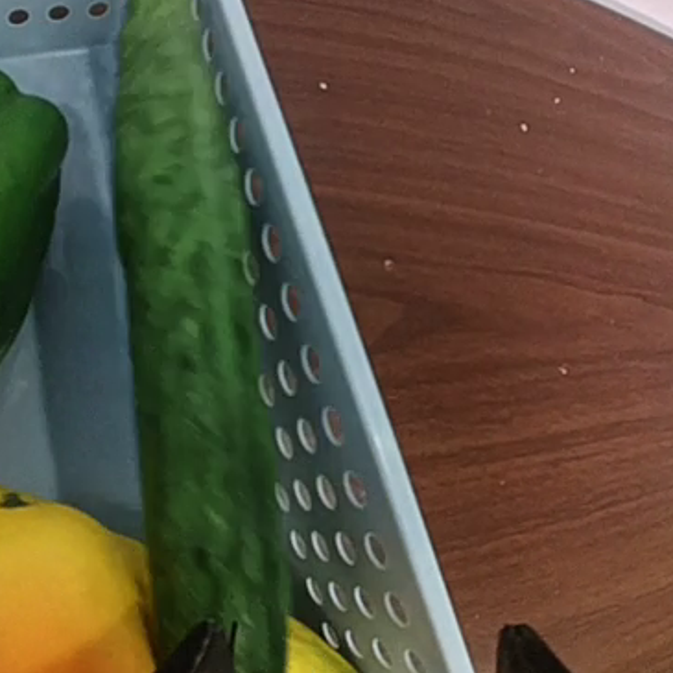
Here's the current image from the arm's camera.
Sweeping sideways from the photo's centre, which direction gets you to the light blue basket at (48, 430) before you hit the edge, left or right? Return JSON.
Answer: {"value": "left"}
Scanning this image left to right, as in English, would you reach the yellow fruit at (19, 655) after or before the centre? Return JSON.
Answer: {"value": "before"}
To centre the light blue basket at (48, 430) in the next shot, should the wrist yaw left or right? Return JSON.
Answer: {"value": "left"}
